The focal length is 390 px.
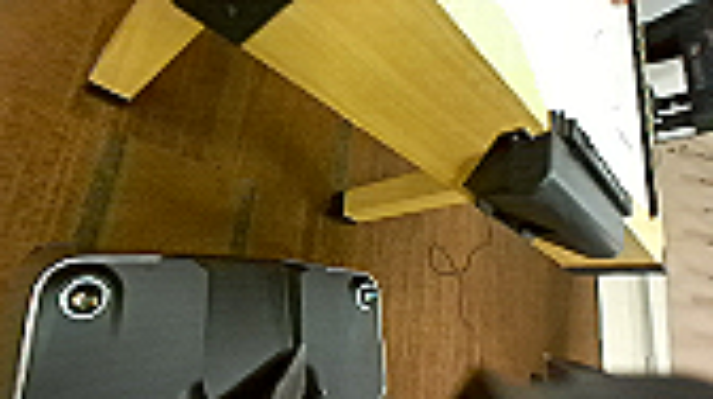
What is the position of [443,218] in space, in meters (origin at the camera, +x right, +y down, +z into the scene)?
(0.372, 0.081, 1.640)

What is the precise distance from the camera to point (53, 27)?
0.784 m

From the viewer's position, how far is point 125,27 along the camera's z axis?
621 millimetres

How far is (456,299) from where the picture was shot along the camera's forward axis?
1615 millimetres

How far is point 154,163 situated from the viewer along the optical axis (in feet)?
2.894

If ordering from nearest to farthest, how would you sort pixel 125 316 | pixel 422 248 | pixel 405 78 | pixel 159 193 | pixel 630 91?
1. pixel 405 78
2. pixel 125 316
3. pixel 630 91
4. pixel 159 193
5. pixel 422 248

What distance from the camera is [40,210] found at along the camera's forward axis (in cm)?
73.5

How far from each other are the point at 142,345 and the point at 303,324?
0.295 m

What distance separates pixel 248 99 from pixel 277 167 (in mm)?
205

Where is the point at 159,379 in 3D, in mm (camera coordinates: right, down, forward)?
(-285, 261, 555)

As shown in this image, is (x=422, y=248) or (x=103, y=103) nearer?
(x=103, y=103)

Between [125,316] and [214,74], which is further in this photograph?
[214,74]

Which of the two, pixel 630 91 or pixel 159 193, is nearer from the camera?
pixel 630 91

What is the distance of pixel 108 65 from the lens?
705 mm

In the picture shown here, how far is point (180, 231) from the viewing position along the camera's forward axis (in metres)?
0.900

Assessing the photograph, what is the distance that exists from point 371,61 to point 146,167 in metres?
0.783

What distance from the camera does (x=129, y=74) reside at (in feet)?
2.345

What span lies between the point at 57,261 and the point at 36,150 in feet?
1.166

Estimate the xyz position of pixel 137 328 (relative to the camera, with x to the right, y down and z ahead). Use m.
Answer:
(-0.313, 0.186, 0.552)

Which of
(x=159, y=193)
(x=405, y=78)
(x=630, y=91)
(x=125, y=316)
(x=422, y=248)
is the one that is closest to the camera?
(x=405, y=78)

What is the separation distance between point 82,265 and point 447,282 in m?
1.334

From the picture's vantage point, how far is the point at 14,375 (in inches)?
18.22

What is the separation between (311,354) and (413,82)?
0.637 metres
